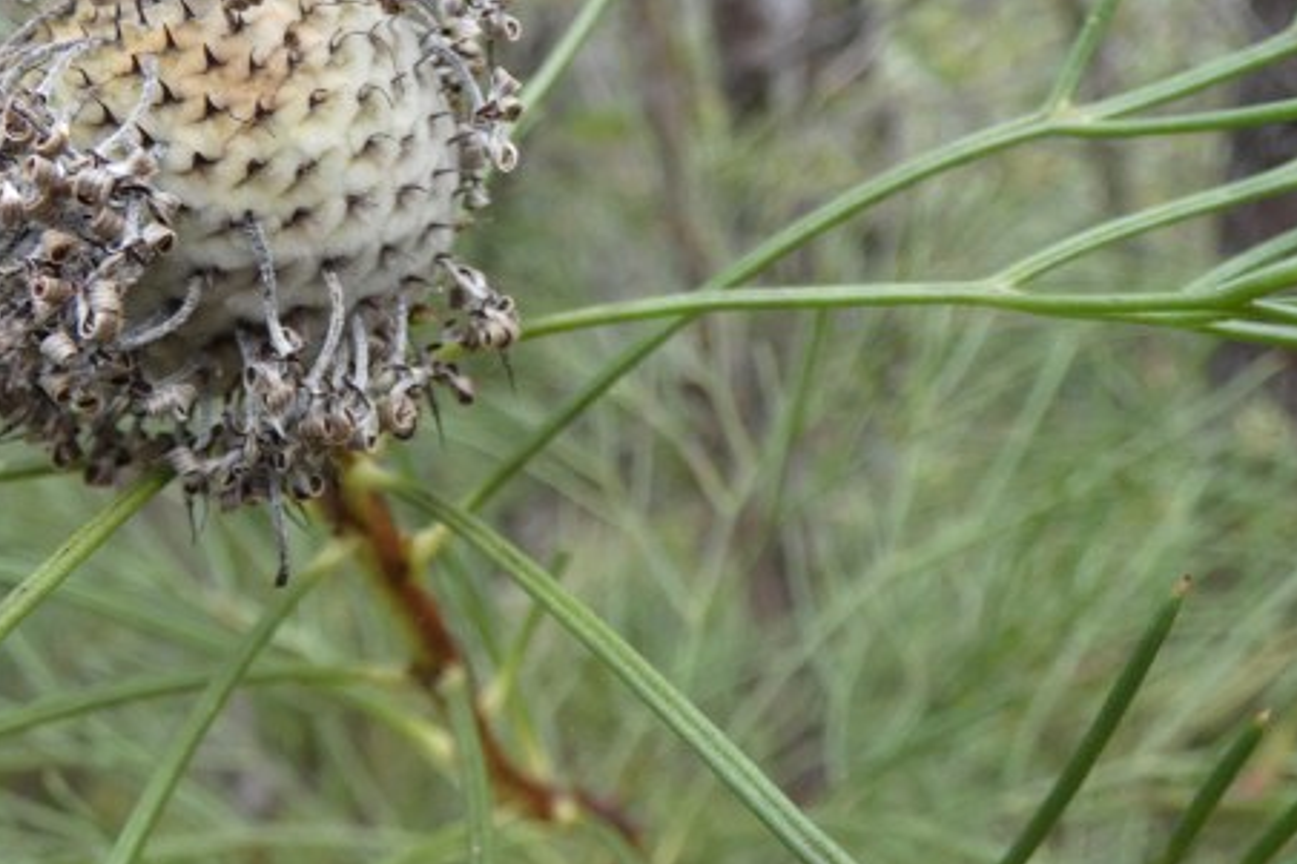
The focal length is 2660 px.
Question: Which object, the reddish brown stem @ [449, 655] or the dried seed cone, has more distance to the camera? Tell me briefly.
Answer: The reddish brown stem.

Question: In the actual world, the dried seed cone @ [208, 185] is how far from the reddish brown stem @ [449, 655]? No need to be exact. Tell me briefly.
Answer: approx 4 centimeters

